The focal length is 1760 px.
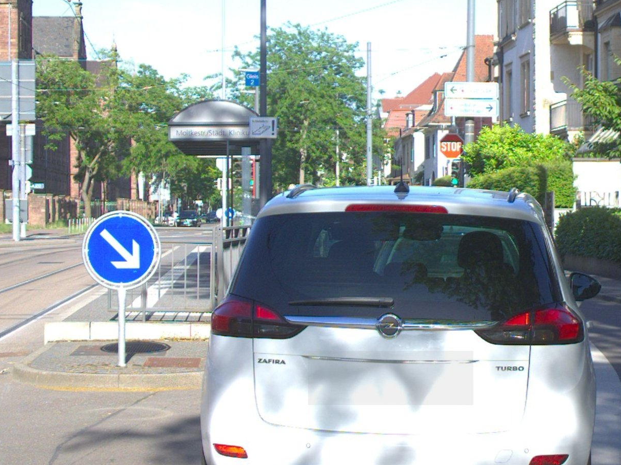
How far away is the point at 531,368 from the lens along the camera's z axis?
7.45m

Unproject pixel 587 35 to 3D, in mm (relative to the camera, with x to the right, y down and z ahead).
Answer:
(10019, -7104, 63356)

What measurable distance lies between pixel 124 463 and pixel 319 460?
3.16 metres

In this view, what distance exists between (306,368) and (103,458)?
10.7 feet

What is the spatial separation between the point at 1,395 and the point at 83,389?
2.18ft

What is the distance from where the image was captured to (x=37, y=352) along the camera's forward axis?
18.1m

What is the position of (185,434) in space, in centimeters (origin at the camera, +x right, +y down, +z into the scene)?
(-83, 133, 1169)

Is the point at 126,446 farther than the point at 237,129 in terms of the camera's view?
No

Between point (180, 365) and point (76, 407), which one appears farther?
point (180, 365)

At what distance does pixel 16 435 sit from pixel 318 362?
15.2 ft

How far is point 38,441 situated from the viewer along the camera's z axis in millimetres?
11433

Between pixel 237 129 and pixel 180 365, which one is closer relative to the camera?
pixel 180 365

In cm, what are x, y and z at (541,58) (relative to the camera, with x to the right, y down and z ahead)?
(909, -680, 6898)

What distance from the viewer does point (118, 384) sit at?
577 inches

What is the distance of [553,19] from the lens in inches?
2620

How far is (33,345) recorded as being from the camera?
18.9 m

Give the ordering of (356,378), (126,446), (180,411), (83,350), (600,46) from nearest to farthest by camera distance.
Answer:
(356,378), (126,446), (180,411), (83,350), (600,46)

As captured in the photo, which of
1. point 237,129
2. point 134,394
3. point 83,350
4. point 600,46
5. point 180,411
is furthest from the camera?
point 600,46

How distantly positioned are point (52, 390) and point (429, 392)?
751cm

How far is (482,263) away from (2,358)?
10607 mm

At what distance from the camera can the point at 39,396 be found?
13.9m

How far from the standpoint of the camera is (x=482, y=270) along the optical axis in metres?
7.60

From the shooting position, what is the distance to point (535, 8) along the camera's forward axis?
7038 centimetres
